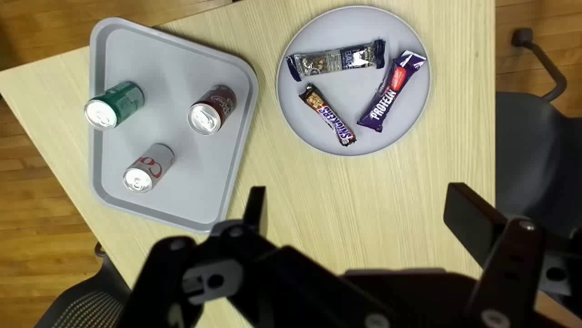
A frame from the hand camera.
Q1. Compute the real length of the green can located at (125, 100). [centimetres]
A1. 11.1 cm

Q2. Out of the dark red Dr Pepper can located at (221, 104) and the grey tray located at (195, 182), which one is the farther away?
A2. the grey tray

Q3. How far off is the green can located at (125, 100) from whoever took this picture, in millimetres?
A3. 571 mm

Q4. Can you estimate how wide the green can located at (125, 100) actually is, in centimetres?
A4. 5.7 cm

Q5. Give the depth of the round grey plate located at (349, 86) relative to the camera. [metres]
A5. 0.590 m

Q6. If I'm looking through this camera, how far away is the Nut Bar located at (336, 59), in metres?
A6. 0.551 m

